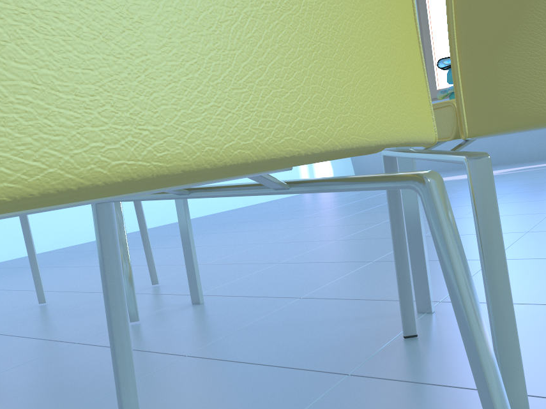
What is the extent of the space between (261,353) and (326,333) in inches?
5.4

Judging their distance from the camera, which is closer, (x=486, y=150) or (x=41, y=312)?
(x=41, y=312)

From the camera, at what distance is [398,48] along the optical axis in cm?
30

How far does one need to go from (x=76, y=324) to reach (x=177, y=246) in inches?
52.1

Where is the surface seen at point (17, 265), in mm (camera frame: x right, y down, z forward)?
(-1331, 320, 3002)

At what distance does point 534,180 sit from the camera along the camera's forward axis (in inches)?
132

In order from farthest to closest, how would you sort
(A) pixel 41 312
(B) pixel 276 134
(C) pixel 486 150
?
(C) pixel 486 150 > (A) pixel 41 312 > (B) pixel 276 134

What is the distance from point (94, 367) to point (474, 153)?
0.84 metres

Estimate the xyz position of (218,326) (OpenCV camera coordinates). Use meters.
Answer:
(-0.12, 0.27, 1.24)

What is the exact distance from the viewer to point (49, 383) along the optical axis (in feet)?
3.39

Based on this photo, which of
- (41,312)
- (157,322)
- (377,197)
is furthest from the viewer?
(377,197)

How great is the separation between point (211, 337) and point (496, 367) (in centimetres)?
86

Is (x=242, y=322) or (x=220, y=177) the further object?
(x=242, y=322)

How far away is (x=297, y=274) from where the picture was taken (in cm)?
167

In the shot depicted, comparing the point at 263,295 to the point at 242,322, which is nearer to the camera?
the point at 242,322

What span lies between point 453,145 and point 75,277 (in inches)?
168

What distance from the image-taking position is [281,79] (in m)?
0.21

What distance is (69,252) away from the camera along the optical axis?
3285 mm

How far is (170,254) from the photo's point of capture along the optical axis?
252 centimetres

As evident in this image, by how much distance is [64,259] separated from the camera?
9.75 feet

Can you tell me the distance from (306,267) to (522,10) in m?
1.30

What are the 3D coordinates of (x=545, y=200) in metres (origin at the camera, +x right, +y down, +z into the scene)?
(1.20, -0.02, 2.45)

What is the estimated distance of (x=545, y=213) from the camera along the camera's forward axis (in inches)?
82.1
